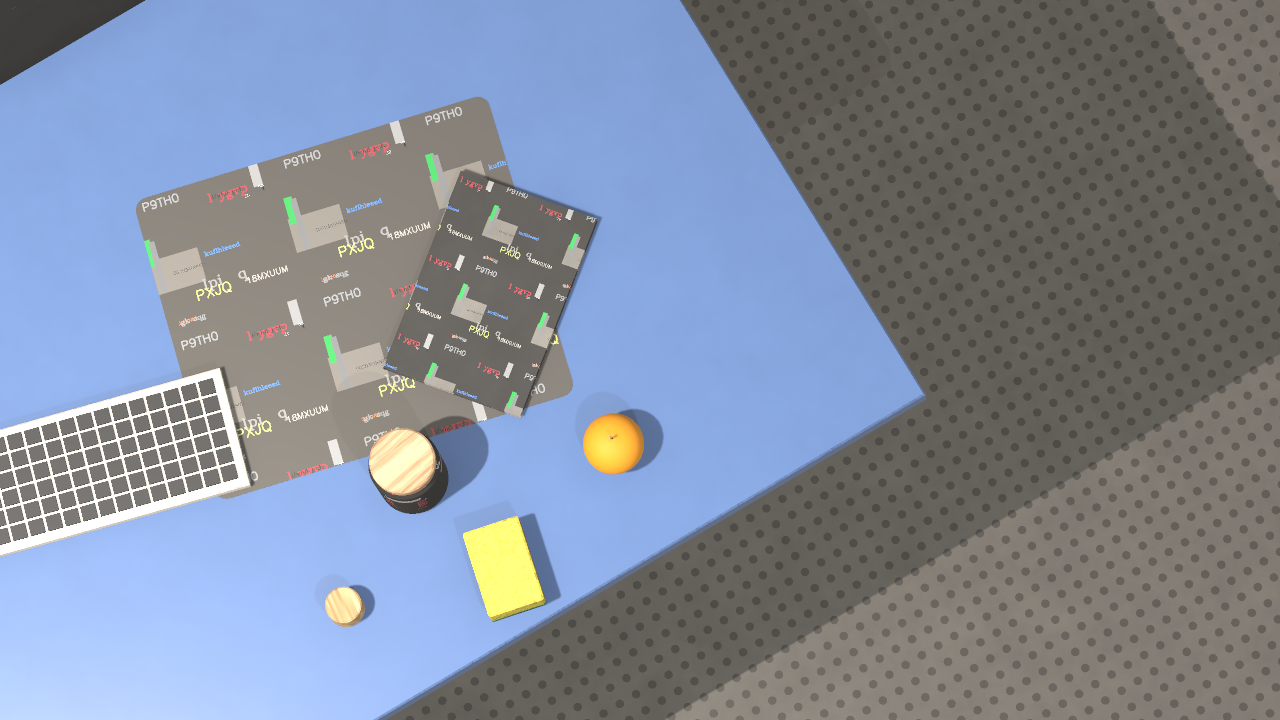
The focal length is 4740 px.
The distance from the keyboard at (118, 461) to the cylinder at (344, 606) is 0.29 m.
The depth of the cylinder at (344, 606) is 4.90 m.
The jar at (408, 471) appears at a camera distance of 4.84 m.
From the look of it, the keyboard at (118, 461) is 4.96 m from the camera.
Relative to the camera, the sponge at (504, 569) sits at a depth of 4.89 m.
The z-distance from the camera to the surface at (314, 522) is 4.95 m.
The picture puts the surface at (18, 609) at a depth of 4.95 m.
